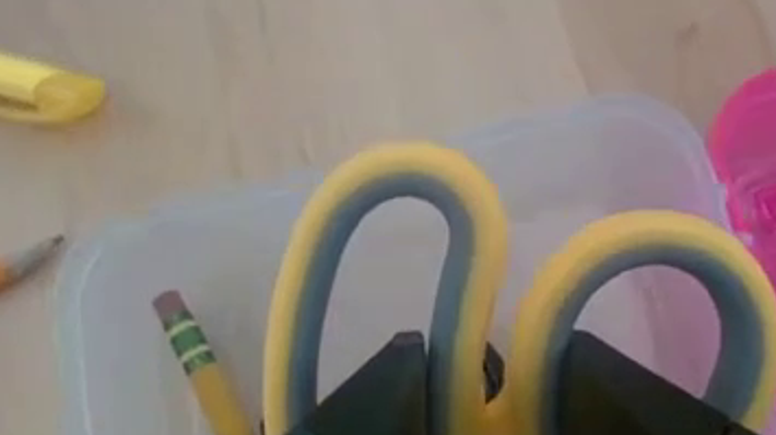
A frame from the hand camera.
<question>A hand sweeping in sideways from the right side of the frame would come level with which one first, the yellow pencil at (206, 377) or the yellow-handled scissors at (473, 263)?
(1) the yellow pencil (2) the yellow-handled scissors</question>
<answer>2</answer>
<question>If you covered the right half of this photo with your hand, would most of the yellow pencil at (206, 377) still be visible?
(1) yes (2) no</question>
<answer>1</answer>
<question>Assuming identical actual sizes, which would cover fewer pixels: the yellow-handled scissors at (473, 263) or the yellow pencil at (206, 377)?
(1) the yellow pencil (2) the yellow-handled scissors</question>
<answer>1</answer>
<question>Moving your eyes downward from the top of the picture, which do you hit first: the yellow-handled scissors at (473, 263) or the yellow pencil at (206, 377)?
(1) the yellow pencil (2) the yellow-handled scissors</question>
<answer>2</answer>
